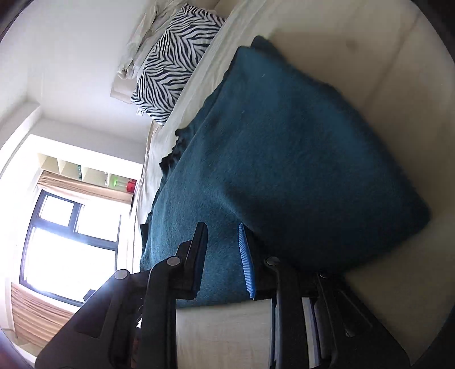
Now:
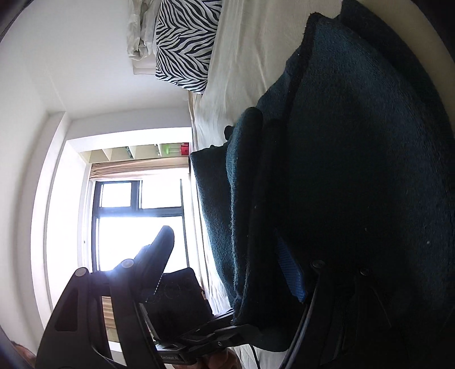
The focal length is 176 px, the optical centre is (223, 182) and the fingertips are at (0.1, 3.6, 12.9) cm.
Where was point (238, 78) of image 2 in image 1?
[195, 104]
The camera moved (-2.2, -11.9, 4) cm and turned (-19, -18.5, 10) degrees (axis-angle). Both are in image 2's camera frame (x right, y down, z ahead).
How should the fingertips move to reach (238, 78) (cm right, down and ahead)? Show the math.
In image 1: (195, 104)
Lens distortion: noticeable, but triangulation still works here
Corrected for the turn = (195, 104) rotated by (19, 18.5, -10) degrees = (231, 23)
Shift in y = 23 − 78 = -55 px
Pixels from centre = 23 − 182 = -159 px
Depth = (focal length × move down − pixels from centre × move ahead) / shift = (176 × (-11.9) − (-159) × 4) / (-55) = (-2094.4 − (-636)) / (-55) = -1458.4 / (-55) = 26.5 cm
Right of the camera ≈ 2.6 cm
Down from the camera ≈ -18.0 cm
Offset = (right, down, depth) − fingertips = (2.6, -18.0, 26.5) − (0.1, 3.6, 12.9) = (2.5, -21.6, 13.6) cm
Between the fingers? no
